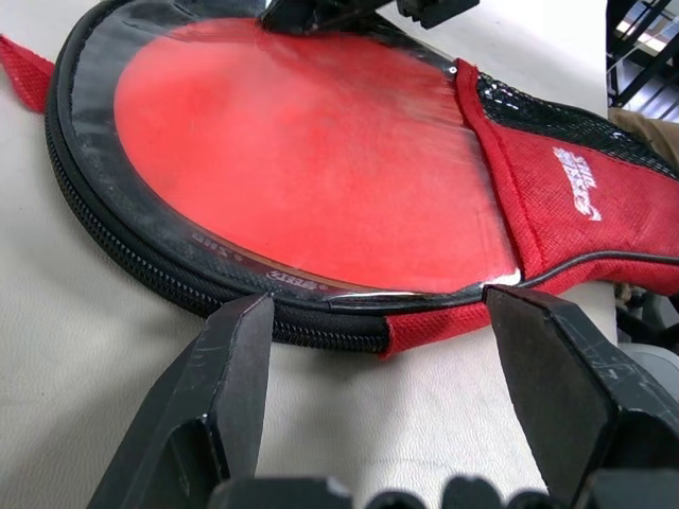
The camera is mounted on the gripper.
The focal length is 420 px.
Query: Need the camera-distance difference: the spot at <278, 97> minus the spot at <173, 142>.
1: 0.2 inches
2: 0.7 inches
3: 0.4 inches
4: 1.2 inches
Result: 4
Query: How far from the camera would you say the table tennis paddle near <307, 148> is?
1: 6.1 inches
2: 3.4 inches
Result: 1
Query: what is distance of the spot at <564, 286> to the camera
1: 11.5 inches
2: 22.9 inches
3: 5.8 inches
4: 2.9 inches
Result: 3
